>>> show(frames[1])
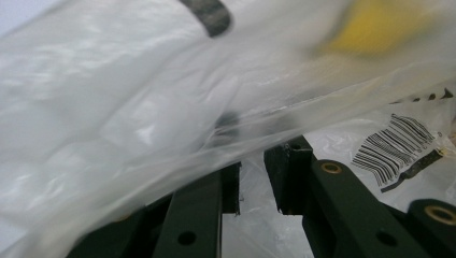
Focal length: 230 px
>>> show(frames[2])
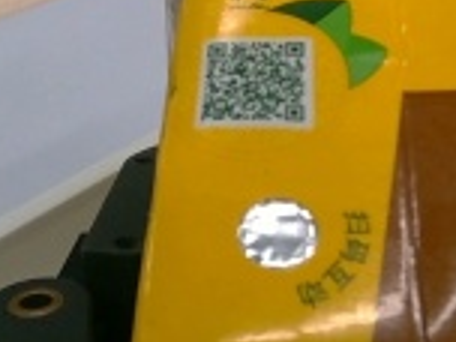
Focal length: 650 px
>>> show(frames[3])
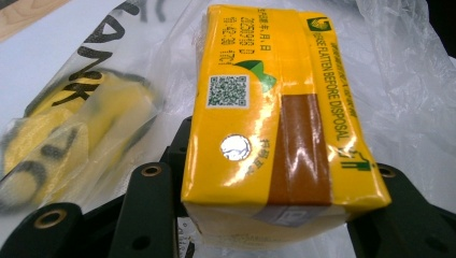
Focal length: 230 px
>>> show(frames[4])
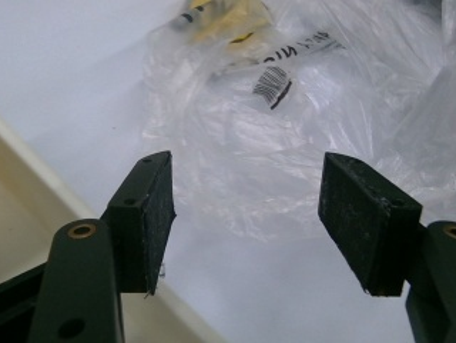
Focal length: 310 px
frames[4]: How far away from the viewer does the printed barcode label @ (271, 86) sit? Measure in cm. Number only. 25.8
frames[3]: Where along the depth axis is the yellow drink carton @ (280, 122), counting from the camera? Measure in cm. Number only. 6.8
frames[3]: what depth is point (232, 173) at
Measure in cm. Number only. 6.1
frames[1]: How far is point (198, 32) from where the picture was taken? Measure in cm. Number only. 12.2
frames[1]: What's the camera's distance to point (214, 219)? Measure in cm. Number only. 5.3
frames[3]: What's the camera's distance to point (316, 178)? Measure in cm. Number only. 6.1
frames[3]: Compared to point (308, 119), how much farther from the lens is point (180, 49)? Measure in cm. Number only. 11.4
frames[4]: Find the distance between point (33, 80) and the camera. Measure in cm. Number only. 21.5
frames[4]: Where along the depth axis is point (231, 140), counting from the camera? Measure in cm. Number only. 20.4
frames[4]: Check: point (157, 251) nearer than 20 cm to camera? Yes.
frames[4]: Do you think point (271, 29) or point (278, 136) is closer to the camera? point (278, 136)
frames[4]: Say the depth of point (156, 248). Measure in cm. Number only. 8.3
